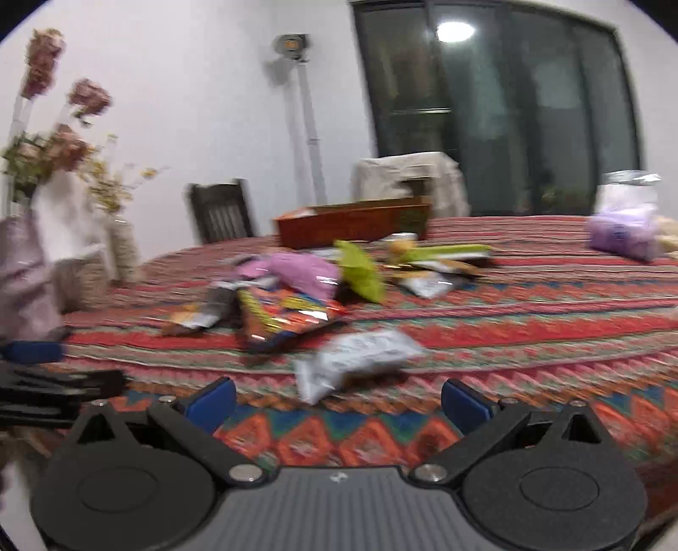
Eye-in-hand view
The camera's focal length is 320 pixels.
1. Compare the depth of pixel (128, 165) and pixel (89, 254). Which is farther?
Probably pixel (128, 165).
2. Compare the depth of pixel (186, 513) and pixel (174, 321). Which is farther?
Probably pixel (174, 321).
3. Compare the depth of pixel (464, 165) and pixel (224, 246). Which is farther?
Probably pixel (464, 165).
